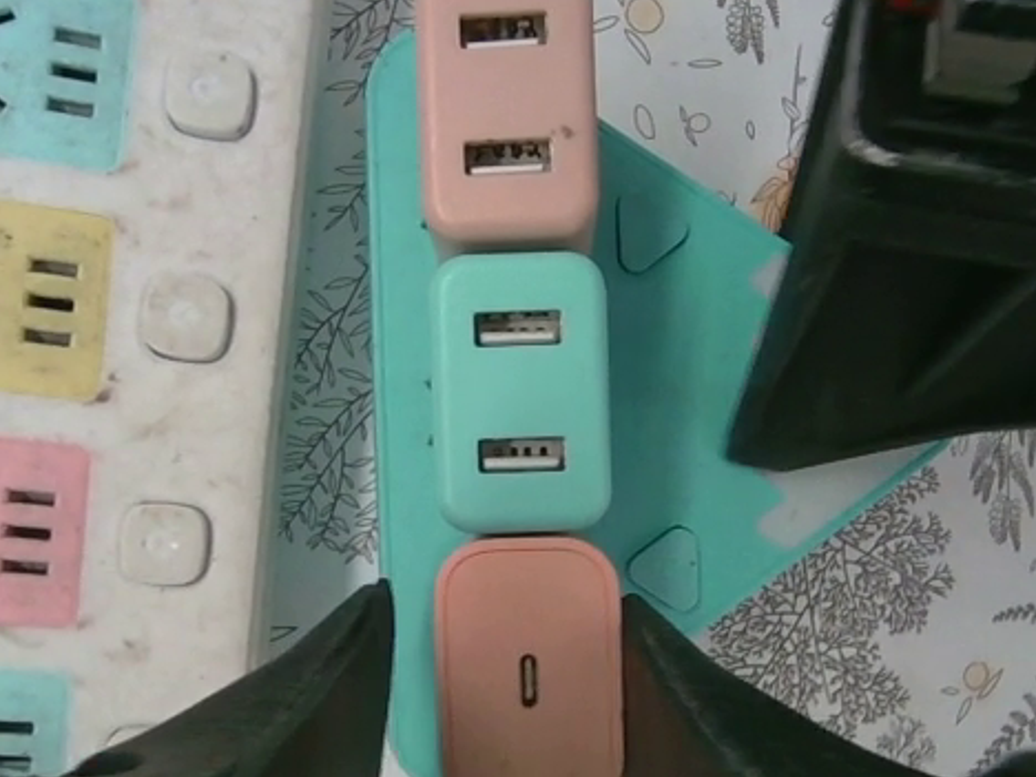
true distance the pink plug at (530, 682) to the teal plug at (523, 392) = 4.2 cm
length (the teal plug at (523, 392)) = 4.0 cm
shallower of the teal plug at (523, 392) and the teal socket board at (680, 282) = The teal plug
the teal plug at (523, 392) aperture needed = 2.6 cm
